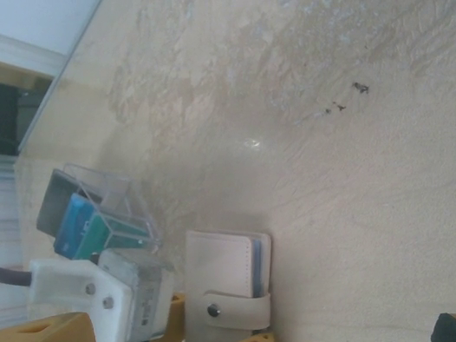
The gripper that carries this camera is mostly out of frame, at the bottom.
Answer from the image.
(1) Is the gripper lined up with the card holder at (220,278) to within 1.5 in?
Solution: No.
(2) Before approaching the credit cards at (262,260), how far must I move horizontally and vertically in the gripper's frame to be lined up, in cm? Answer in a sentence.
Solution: Aligning the claw with the credit cards at (262,260) in the end effector's frame takes 0.2 cm left and 6.8 cm down.
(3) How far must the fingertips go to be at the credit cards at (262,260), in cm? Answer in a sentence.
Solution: From the end effector fingertips to the credit cards at (262,260) it is 14.4 cm.
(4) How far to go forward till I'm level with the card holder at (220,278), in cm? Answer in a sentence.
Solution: Depth-wise, along the approach, the card holder at (220,278) lies in front of the fingers by 12.8 cm.
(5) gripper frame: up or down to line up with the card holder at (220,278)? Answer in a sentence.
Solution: In the gripper frame, pointing straight at the card holder at (220,278) requires the gripper to move down.
